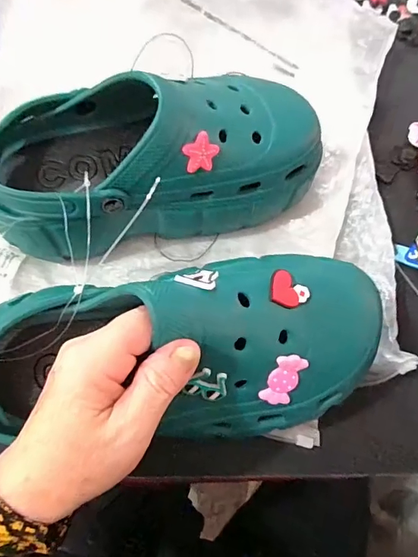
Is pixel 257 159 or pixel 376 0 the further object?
pixel 376 0

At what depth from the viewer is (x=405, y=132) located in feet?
1.40

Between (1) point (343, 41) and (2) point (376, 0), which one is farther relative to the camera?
(2) point (376, 0)

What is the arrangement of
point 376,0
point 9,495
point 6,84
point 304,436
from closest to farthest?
1. point 9,495
2. point 304,436
3. point 6,84
4. point 376,0

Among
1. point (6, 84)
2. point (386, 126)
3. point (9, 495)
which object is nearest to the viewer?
point (9, 495)

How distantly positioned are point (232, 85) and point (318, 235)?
0.14 m

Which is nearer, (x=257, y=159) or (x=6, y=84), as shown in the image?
(x=257, y=159)

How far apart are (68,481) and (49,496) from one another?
0.040 ft

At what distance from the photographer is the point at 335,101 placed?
416mm

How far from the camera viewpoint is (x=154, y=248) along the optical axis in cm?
37.2

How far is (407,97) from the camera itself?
1.463ft

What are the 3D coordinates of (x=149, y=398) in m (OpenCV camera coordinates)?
(-0.028, 0.056, 0.196)

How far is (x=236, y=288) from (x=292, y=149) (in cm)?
14.9

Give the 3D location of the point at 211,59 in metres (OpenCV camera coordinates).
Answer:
(0.002, -0.185, 0.395)

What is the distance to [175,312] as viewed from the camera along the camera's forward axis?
212 millimetres

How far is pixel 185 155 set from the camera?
29.8 centimetres

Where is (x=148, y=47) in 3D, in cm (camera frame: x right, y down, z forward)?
(-4.9, -18.6, 37.9)

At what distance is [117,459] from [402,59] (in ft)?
1.54

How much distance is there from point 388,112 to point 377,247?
0.501ft

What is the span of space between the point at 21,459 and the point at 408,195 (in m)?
0.38

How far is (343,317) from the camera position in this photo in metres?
0.25

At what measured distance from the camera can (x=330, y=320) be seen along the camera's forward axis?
25.1cm

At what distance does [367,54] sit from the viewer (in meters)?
0.43
